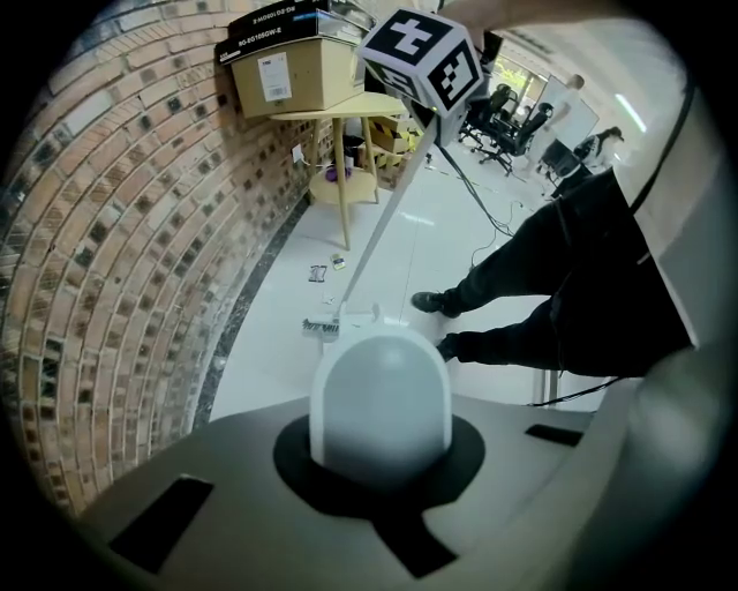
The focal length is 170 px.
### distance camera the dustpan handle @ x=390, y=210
around 0.304 m

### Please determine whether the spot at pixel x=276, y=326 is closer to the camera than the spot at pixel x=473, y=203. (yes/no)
yes

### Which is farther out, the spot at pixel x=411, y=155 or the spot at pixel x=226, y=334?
the spot at pixel x=411, y=155

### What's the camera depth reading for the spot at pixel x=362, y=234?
around 1.077 m

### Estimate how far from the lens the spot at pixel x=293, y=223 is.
around 1.034 m

